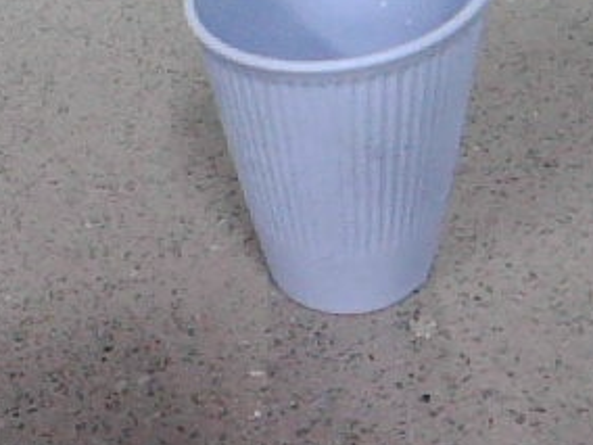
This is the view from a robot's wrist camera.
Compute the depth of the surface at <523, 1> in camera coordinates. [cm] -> about 46.3 cm
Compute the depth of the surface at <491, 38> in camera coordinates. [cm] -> about 44.6 cm
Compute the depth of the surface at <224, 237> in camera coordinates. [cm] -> about 37.3 cm
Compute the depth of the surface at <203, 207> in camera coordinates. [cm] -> about 38.6 cm
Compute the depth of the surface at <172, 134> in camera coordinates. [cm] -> about 42.0 cm
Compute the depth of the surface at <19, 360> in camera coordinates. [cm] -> about 33.7 cm
